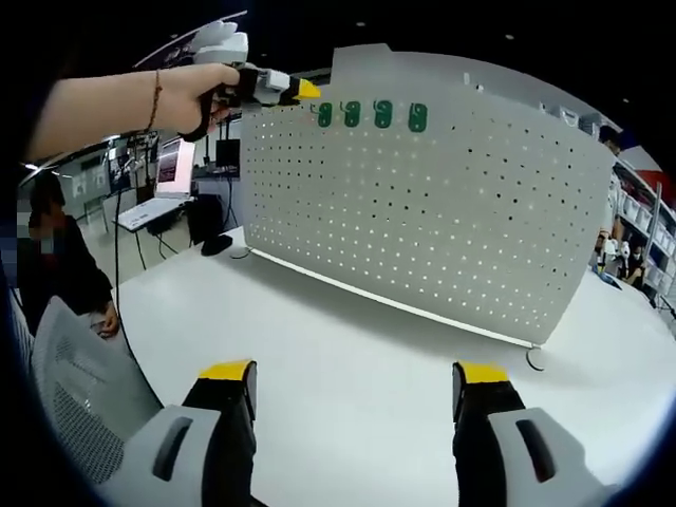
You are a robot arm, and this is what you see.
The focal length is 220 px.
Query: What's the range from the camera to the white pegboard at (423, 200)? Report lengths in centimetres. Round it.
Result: roughly 30 centimetres
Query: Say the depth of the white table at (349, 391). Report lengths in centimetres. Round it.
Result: roughly 24 centimetres
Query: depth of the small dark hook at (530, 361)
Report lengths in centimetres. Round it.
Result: roughly 26 centimetres
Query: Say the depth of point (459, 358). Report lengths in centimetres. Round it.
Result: roughly 29 centimetres
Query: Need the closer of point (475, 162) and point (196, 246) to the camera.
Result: point (475, 162)
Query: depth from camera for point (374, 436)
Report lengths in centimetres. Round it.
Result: roughly 19 centimetres
